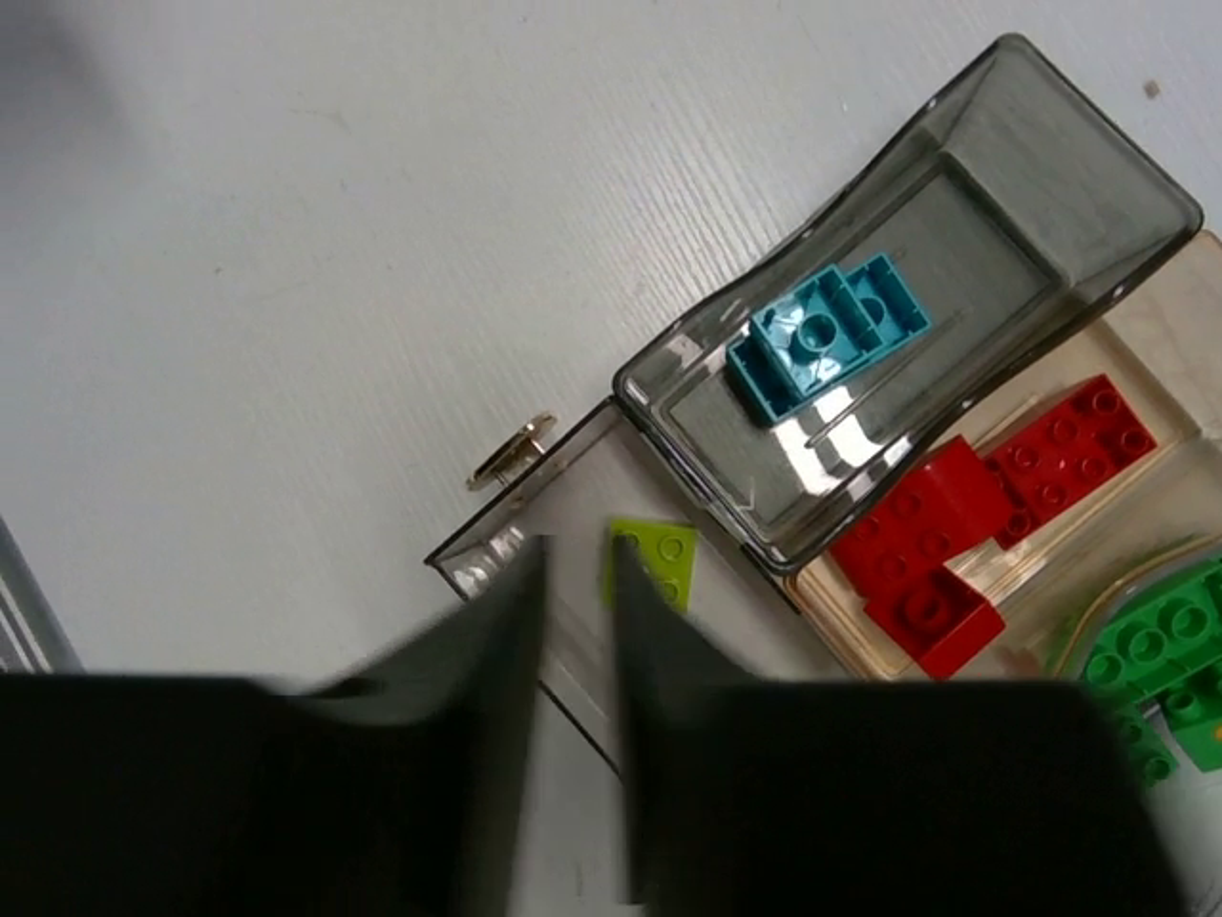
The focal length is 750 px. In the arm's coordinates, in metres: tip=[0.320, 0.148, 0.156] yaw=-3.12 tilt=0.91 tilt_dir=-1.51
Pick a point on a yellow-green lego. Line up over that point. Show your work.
Yellow-green lego: pixel (663, 545)
Spot straight below the gripper: (614, 519)
Gap right in the picture ≈ 0.019 m
Gap up in the picture ≈ -0.007 m
Picture right, in the arm's axes = (cos(yaw), sin(yaw)) = (cos(-3.12), sin(-3.12)) = (-1.000, -0.022)
Picture up, in the arm's axes = (-sin(yaw), cos(yaw)) = (0.022, -1.000)
Move = gap right × picture right + gap up × picture up = 0.019 × (-1.000, -0.022) + (-0.007) × (0.022, -1.000) = (-0.019, 0.007) m
New position = tip + move = (0.320, 0.148) + (-0.019, 0.007) = (0.301, 0.155) m
Distance to move = √((-0.019)² + 0.007²) = 0.02025 m
Lined up before the move (within 0.02 m)? 0.02025 ≥ 0.02, so no
